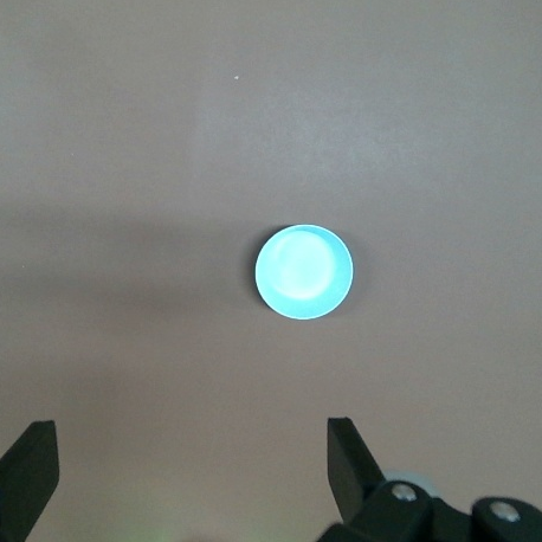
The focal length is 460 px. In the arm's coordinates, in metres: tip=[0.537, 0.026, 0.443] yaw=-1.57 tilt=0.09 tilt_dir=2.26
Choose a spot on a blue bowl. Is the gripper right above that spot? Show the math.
Blue bowl: at (305, 269)
Where the gripper would land: (234, 247)
Error right in the picture ≈ 0.092 m
Error up in the picture ≈ -0.027 m
Picture right, in the arm's axes = (cos(yaw), sin(yaw)) = (cos(-1.57), sin(-1.57)) = (0.001, -1.000)
Picture up, in the arm's axes = (-sin(yaw), cos(yaw)) = (1.000, 0.001)
Move = error right · picture right + error up · picture up = 0.092 · (0.001, -1.000) + (-0.027) · (1.000, 0.001) = (-0.027, -0.092) m
New position = tip + move = (0.537, 0.026) + (-0.027, -0.092) = (0.510, -0.066) m
Distance to move = √((-0.027)² + (-0.092)²) = 0.096 m
Lined up (within 0.02 m)? 0.096 ≥ 0.02, so no
